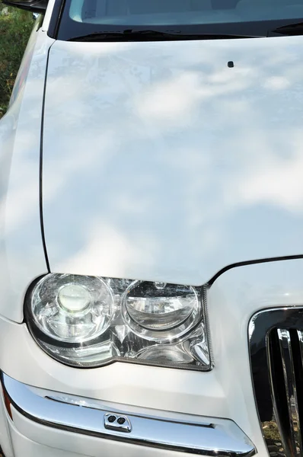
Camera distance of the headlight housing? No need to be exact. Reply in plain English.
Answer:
Looks like 6 ft.
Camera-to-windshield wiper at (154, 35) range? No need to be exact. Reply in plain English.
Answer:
Somewhere near 9 ft.
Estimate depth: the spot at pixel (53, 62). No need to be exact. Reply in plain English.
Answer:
Estimated at 8 ft.
